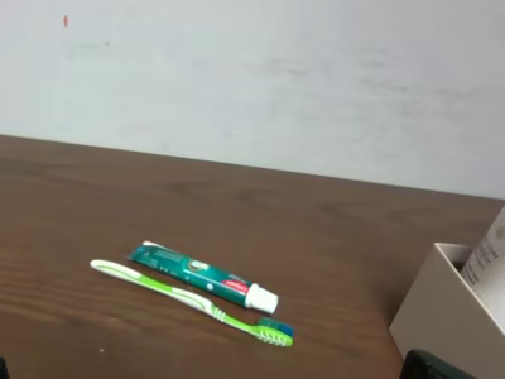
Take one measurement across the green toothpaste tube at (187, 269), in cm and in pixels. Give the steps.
Physical span ≈ 13.9 cm
Edges: (137, 249), (275, 305)
Span in pixels = √((275 − 137)² + (305 − 249)²) = 149 px
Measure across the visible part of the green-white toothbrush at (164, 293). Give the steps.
Physical span ≈ 18.3 cm
Edges: (92, 267), (291, 339)
Span in pixels = √((291 − 92)² + (339 − 267)²) = 212 px
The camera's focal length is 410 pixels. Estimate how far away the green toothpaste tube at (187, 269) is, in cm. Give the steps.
Depth = focal length × physical span / span in pixels = 410 × 13.9 / 149 = 38.2 cm
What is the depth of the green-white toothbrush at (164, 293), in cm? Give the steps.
Depth = focal length × physical span / span in pixels = 410 × 18.3 / 212 = 35.4 cm
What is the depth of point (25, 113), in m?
0.597
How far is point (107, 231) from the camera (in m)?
0.429
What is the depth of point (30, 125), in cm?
60.7
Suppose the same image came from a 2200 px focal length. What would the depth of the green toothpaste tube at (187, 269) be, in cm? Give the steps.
Depth = focal length × physical span / span in pixels = 2200 × 13.9 / 149 = 205.2 cm
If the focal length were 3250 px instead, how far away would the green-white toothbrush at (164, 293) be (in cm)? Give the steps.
Depth = focal length × physical span / span in pixels = 3250 × 18.3 / 212 = 280.5 cm
